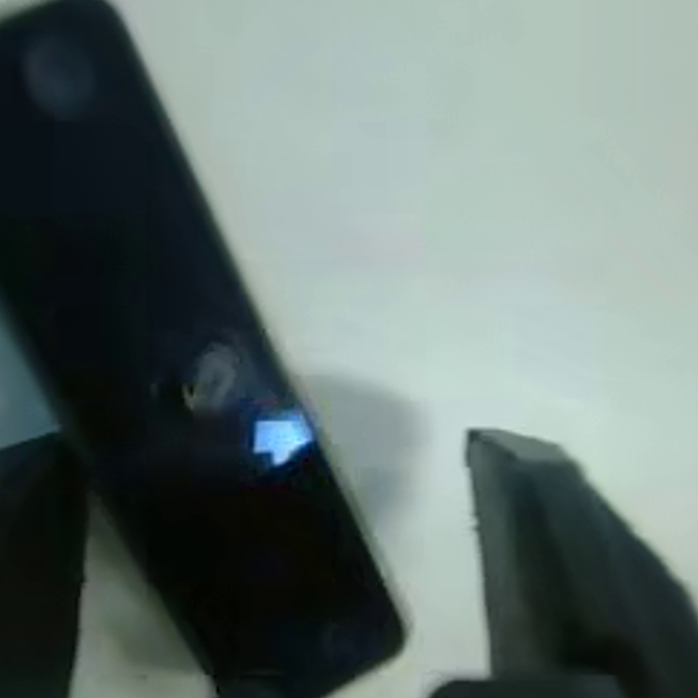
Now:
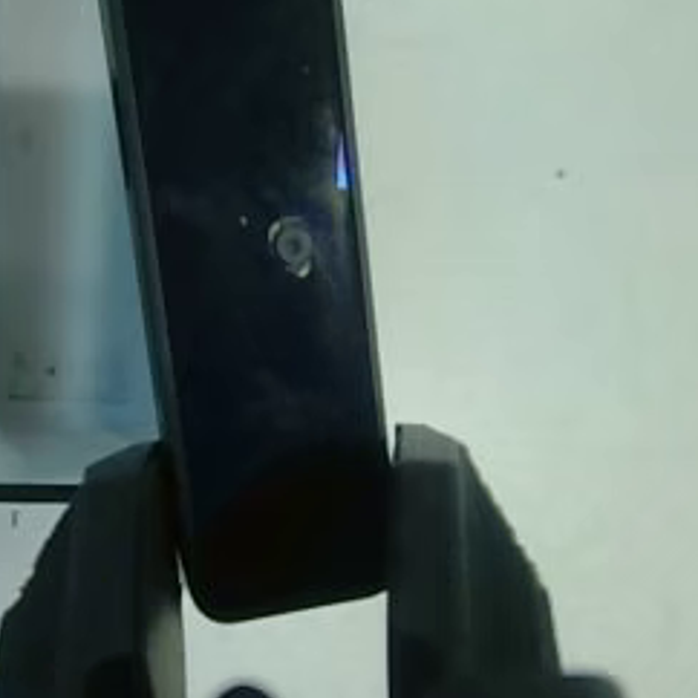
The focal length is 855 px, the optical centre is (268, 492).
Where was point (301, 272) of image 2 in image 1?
moved
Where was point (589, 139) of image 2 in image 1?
out of view
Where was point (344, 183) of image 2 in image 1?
moved
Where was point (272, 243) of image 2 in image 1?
moved
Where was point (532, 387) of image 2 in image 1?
out of view
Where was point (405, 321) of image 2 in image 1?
out of view
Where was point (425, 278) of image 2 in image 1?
out of view
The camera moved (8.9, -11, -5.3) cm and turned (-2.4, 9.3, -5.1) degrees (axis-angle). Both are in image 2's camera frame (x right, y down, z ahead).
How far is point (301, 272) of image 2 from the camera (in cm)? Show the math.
In image 1: it moved, so can't triangulate
Depth by eye: about 10.4 cm
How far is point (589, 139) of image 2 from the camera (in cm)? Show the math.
In image 1: out of view, so can't triangulate
Depth by eye: about 19.4 cm
